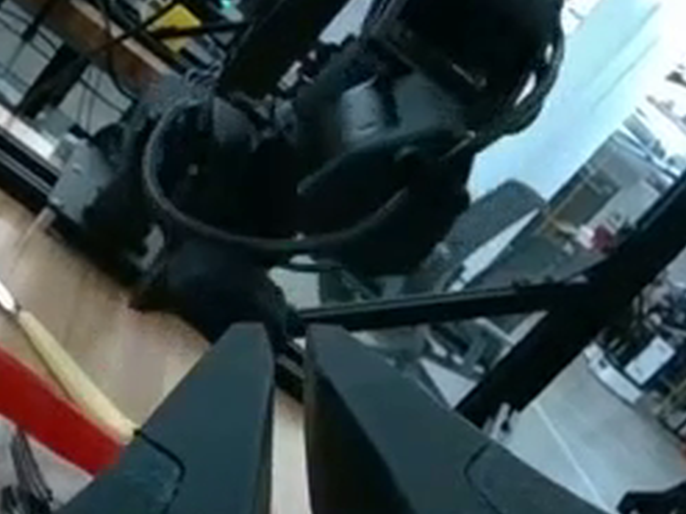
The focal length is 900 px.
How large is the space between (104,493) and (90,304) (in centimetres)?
60.8

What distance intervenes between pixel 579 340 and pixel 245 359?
744 millimetres

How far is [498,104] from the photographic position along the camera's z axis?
42.1cm

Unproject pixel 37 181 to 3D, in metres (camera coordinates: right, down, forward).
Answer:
(-0.254, -0.062, 0.719)

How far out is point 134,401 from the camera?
23.01 inches

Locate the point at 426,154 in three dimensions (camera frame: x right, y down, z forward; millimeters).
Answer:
(32, -42, 370)

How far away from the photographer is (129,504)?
6.3 centimetres

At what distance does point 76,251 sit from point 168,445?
0.671m

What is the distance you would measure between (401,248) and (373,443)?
0.311 metres

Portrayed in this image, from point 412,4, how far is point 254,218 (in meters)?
0.131

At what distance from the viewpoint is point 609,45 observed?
476.7 centimetres

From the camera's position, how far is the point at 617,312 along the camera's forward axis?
0.798 meters

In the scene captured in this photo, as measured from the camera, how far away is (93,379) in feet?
1.861

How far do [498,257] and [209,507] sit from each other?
3.363m

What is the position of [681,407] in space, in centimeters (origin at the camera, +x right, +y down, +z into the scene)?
(178.1, 79.6, 514.7)

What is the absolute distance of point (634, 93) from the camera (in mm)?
4755

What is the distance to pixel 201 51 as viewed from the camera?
1905 mm

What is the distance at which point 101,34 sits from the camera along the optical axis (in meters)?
1.656
